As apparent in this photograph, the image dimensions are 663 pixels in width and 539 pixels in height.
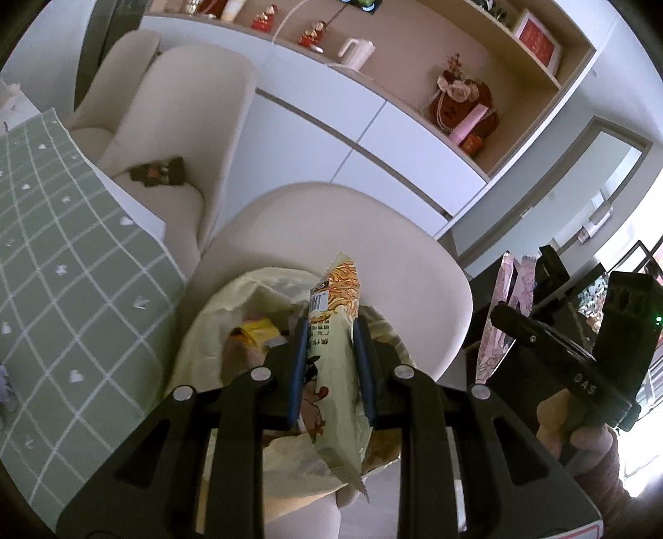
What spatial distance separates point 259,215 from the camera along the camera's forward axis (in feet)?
0.79

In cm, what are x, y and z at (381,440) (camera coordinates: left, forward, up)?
(-4.6, 18.2, -15.5)

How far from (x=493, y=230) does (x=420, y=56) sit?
6.620 feet

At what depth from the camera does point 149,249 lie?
0.22m

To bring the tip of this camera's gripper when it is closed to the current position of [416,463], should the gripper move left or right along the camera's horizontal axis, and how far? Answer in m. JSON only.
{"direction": "right", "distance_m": 0.020}

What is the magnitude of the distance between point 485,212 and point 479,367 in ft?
8.86

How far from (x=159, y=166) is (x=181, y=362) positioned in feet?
2.58

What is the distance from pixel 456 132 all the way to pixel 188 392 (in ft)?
3.17

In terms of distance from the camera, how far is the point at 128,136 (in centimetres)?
54.6

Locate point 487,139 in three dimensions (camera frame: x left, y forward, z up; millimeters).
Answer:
(-634, 788, 503)

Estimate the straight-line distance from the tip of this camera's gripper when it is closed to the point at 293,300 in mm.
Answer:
130

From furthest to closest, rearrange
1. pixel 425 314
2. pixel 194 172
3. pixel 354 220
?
pixel 194 172, pixel 425 314, pixel 354 220

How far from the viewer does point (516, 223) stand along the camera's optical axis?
195.9 centimetres

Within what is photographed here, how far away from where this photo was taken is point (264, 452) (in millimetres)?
124

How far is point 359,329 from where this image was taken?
4.17 inches

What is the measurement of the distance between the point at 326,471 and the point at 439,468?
132 mm

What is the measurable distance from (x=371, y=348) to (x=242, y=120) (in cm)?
75.3

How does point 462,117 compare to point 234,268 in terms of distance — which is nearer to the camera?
point 234,268

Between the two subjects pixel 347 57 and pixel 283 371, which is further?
pixel 347 57

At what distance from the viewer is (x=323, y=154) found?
2.641 feet

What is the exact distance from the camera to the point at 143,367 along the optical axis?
0.525 feet

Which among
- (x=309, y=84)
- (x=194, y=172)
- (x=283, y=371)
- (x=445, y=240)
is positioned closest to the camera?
(x=283, y=371)

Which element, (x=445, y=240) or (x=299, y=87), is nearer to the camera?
(x=299, y=87)

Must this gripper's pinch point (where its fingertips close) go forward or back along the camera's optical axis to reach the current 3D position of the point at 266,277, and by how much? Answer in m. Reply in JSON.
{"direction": "forward", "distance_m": 0.111}

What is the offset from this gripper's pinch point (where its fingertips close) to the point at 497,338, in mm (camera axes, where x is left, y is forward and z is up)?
(-132, 31, -23)

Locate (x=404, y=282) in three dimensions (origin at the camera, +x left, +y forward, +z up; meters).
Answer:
(-0.094, 0.307, -0.022)

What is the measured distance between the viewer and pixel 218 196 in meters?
0.70
